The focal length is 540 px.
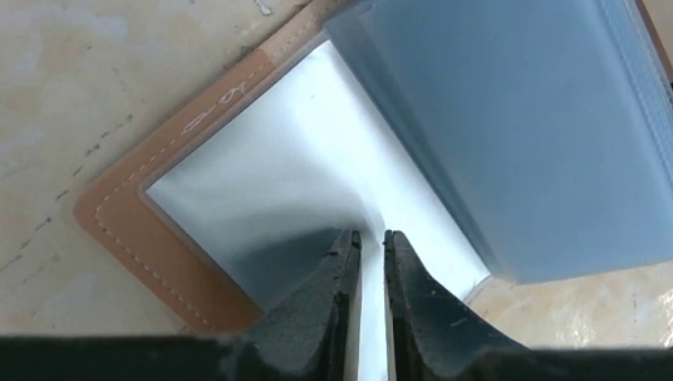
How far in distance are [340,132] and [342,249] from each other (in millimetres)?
36

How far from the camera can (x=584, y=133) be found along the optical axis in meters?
0.127

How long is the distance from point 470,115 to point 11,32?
0.347 ft

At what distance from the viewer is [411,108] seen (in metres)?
0.142

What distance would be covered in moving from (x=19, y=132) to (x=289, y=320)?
0.078m

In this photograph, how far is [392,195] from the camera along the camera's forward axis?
157 mm

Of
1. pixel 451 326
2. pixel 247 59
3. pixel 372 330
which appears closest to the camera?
pixel 451 326

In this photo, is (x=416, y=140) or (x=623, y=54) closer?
(x=623, y=54)

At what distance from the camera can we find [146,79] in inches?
5.14

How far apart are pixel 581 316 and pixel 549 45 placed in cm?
12.2

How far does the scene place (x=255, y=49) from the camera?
0.139 m

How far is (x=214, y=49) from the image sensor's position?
135mm

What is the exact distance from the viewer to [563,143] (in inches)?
5.15

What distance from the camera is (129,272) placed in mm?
135

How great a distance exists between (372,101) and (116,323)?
0.283 feet

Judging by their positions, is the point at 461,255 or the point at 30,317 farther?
the point at 461,255

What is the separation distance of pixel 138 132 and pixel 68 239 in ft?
0.095

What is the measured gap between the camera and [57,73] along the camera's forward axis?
0.404ft

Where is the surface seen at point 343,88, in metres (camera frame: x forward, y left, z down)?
(0.147, -0.002, -0.028)

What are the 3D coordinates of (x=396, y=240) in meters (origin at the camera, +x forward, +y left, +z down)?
(0.132, -0.015, 0.012)

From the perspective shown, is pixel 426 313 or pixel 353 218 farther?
pixel 353 218

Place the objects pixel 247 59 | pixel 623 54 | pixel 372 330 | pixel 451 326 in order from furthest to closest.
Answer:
pixel 372 330
pixel 247 59
pixel 623 54
pixel 451 326

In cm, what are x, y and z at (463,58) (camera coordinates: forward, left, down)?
(12.8, -3.1, -3.2)
